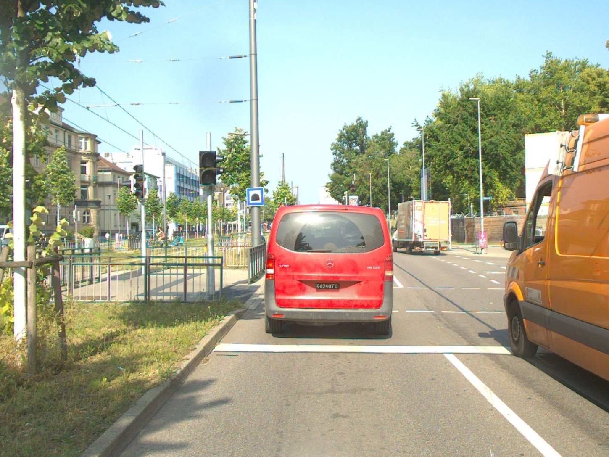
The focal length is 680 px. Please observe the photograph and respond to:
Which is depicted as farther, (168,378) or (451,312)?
(451,312)

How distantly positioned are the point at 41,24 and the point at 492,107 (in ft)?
236

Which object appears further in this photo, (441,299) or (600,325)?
(441,299)

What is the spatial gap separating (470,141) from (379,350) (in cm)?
6411

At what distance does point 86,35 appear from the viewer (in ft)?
21.7

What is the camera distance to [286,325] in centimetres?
996

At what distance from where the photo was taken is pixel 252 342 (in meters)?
9.32

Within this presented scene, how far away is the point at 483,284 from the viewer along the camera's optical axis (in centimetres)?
1887

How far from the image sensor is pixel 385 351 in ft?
28.5

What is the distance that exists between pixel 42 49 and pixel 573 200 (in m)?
5.24

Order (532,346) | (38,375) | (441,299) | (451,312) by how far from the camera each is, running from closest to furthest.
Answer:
(38,375)
(532,346)
(451,312)
(441,299)

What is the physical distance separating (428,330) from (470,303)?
4.12 m

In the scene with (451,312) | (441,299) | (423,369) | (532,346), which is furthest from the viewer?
(441,299)

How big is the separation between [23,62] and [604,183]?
18.2 ft

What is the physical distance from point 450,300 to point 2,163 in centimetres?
2650

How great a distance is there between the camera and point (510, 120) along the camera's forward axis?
71.6 meters

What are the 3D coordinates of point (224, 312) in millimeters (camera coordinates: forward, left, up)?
(11671, 1365, -1364)

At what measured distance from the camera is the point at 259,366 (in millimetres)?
7763

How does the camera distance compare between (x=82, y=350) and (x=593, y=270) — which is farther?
(x=82, y=350)

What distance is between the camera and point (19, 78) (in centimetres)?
668

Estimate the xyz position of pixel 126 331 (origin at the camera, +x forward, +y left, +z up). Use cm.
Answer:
(954, 246, -136)

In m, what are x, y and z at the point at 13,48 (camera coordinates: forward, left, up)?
(6.76, 2.85, 1.68)

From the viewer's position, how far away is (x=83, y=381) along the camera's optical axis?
6.33 m
